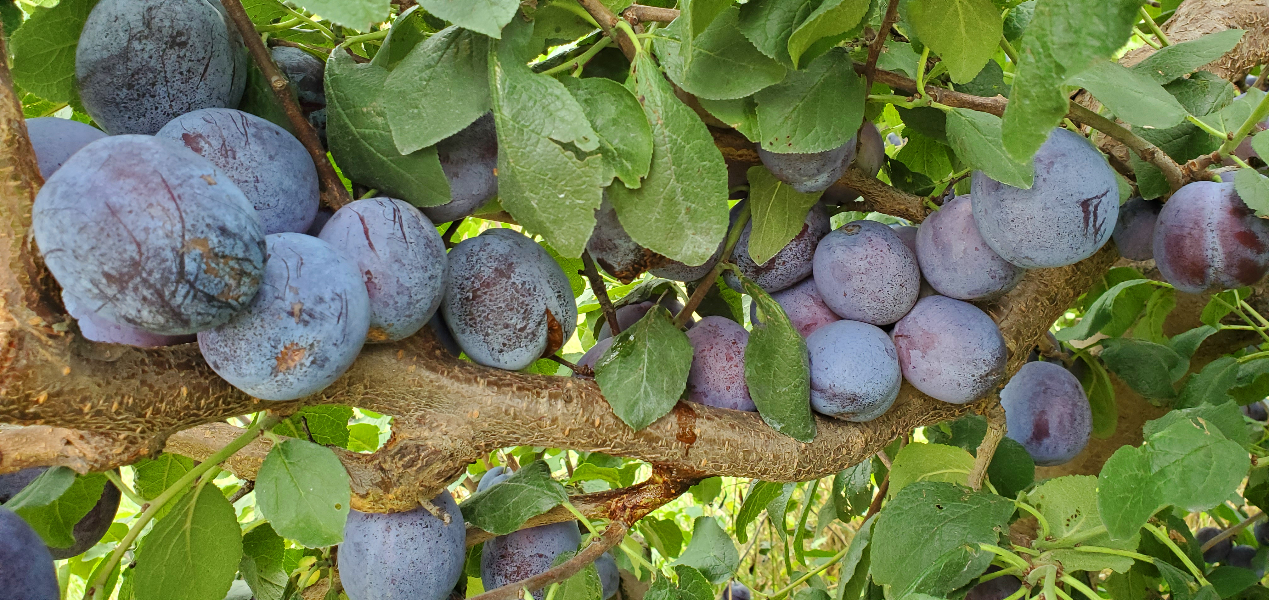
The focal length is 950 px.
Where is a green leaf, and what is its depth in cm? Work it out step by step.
Location: (543, 151)
Endpoints: (508, 27), (576, 255)
Size in the image = √((576 − 508)² + (255 − 27)²) = 238 px
Actual size ≈ 5.7 cm
Depth = focal length × actual size ÷ size in the image = 950 × 5.7 ÷ 238 = 22.8 cm
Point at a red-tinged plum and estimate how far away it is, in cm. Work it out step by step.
Location: (149, 236)
Endpoints: (42, 188), (258, 284)
Size in the image = √((258 − 42)² + (284 − 188)²) = 236 px
Actual size ≈ 4.5 cm
Depth = focal length × actual size ÷ size in the image = 950 × 4.5 ÷ 236 = 18.1 cm
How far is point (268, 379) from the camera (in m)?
0.205
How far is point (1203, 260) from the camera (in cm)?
30.9
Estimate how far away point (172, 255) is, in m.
0.182
